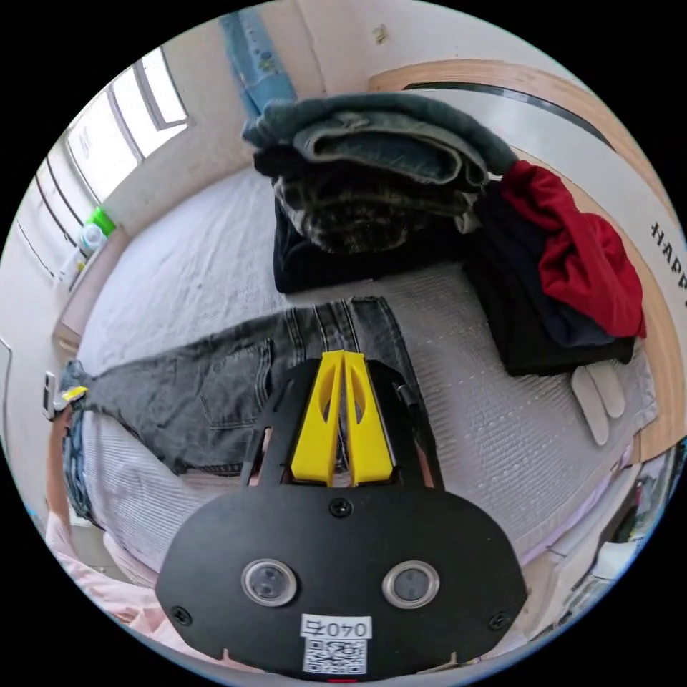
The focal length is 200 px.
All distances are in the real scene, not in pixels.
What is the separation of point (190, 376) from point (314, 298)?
273 millimetres

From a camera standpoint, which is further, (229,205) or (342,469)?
(229,205)

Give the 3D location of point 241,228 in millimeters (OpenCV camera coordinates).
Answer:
(-340, -395, 527)

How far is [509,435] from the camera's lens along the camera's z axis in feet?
0.661

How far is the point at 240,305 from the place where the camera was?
0.369 m

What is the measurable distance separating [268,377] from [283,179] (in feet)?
0.850

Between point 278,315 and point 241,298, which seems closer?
point 278,315

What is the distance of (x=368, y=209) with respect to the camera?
8.73 inches

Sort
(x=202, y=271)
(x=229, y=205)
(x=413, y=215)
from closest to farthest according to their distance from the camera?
(x=413, y=215) → (x=202, y=271) → (x=229, y=205)

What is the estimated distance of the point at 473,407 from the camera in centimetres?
22.8

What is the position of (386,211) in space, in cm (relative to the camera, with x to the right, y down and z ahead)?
(5.3, -18.6, 22.8)

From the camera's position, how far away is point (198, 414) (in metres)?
0.269

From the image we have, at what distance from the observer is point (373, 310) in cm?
25.5

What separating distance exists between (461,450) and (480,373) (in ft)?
0.354

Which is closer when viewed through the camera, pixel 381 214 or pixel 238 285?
pixel 381 214

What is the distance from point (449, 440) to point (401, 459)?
8.06 inches

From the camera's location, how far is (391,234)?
10.22 inches

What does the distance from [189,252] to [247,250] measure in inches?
13.64

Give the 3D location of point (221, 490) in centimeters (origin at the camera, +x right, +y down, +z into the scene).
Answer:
(-18.2, 20.3, 21.5)

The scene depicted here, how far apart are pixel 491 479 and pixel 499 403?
10.4 centimetres

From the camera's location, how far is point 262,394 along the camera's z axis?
0.828 ft

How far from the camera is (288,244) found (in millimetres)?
297

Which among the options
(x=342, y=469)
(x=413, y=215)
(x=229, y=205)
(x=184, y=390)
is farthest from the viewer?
(x=229, y=205)
